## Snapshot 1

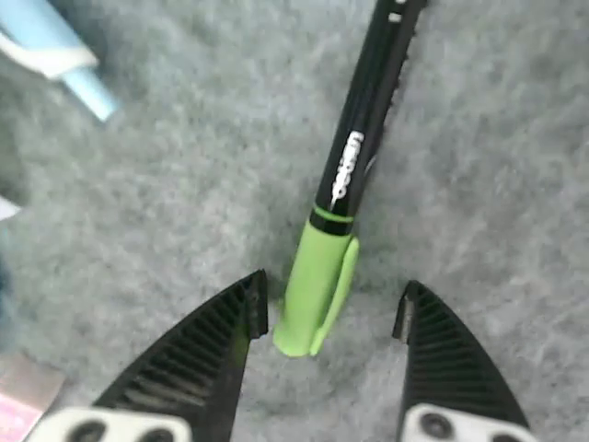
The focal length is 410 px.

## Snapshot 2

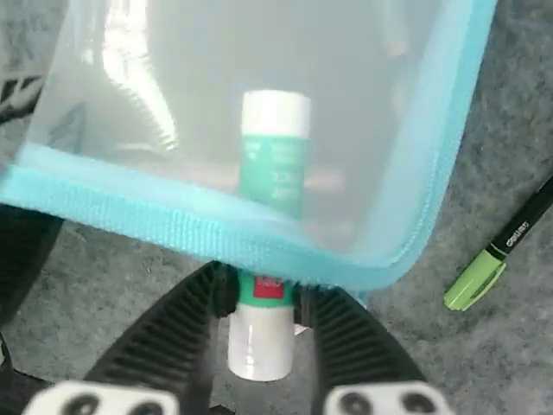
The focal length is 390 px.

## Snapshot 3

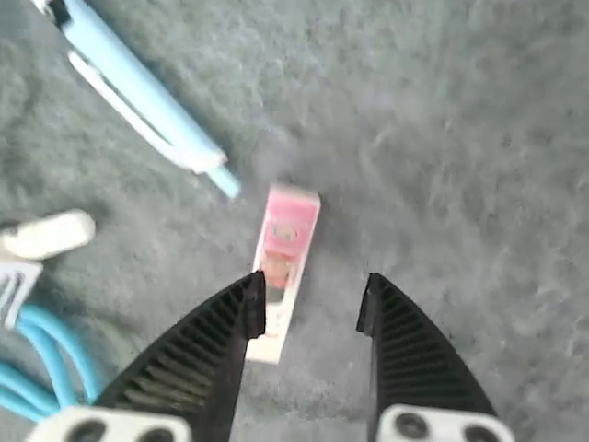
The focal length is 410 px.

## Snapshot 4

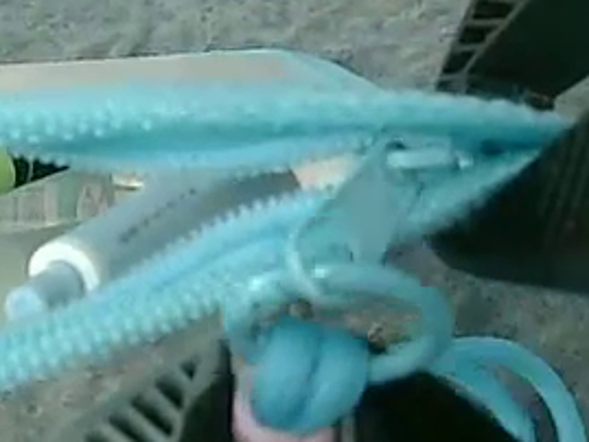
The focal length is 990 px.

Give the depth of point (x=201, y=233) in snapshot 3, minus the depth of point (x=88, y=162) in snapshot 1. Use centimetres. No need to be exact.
4 cm
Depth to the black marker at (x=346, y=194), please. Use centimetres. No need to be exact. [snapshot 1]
10 cm
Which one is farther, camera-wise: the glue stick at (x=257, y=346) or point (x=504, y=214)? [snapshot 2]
point (x=504, y=214)
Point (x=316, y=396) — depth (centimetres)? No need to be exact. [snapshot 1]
14 cm
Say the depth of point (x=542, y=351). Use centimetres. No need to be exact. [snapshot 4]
22 cm
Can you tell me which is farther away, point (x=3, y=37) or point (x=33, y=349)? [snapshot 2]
point (x=33, y=349)
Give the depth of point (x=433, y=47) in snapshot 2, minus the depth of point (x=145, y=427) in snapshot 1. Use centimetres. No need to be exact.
12 cm
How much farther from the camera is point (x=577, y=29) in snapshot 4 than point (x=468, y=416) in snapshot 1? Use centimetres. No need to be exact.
5 cm
